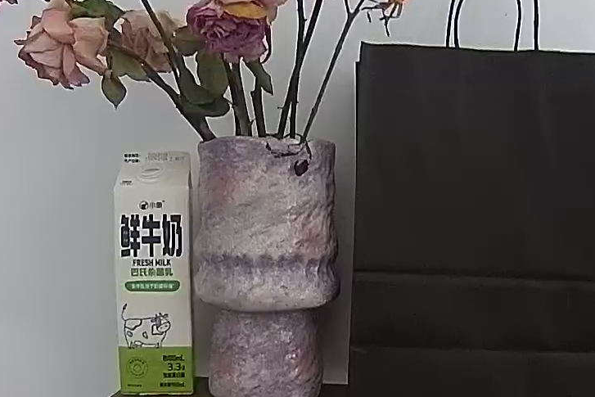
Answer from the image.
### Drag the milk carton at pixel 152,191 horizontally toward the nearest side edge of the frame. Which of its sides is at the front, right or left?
left

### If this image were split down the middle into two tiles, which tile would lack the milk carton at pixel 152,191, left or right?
right

